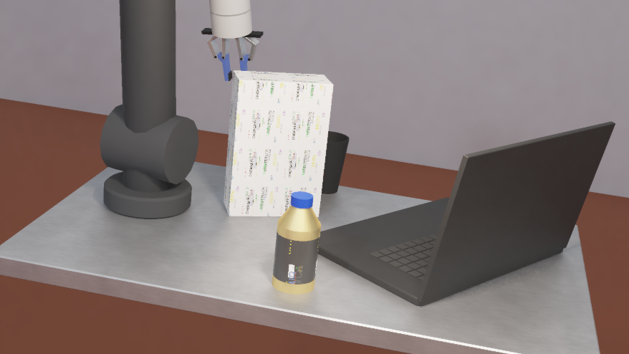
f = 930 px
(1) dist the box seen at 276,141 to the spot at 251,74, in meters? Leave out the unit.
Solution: 0.11
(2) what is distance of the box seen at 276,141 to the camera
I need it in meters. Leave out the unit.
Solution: 1.47
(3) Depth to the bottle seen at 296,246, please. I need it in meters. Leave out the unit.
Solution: 1.24
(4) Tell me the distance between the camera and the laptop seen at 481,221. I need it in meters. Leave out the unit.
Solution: 1.26
